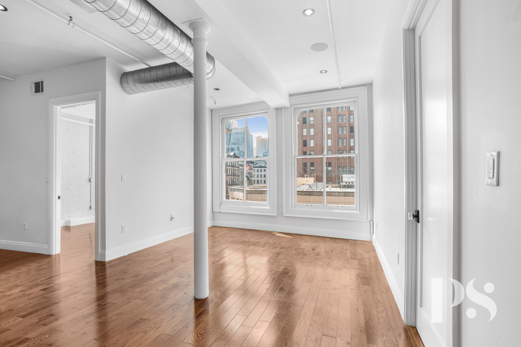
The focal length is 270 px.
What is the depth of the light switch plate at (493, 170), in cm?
98.0
